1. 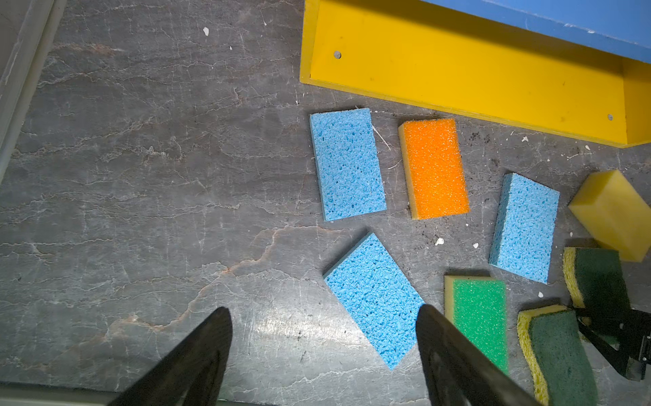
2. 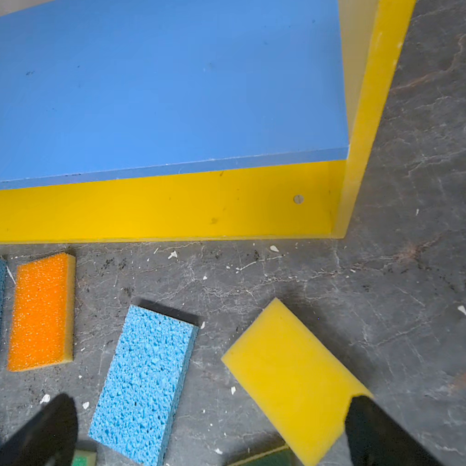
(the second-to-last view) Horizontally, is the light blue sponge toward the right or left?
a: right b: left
a
